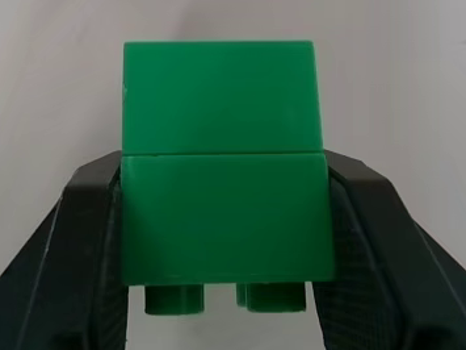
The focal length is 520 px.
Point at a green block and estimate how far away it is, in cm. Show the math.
Location: (196, 98)
Edge pixels: (123, 98), (316, 97)
Size in the image = sqrt((316 - 123)**2 + (98 - 97)**2) = 193 px
Real size ~ 3.1 cm
Distance from the camera = focal length * real size / size in the image = 520 * 3.1 / 193 = 8.4 cm
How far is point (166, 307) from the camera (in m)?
0.080
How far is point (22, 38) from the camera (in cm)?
14.3
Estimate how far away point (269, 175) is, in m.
0.080
